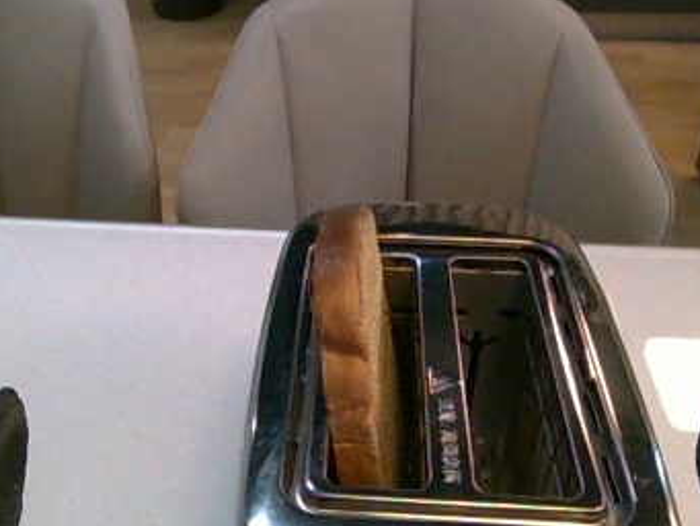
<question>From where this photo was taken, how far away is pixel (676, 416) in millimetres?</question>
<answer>594</answer>
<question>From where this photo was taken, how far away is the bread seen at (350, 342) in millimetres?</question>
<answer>304</answer>
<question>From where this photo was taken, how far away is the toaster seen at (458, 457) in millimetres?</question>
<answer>302</answer>
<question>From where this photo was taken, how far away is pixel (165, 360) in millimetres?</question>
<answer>623</answer>
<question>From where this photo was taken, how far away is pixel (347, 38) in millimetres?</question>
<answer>864</answer>
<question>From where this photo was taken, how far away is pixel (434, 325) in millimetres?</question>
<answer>370</answer>
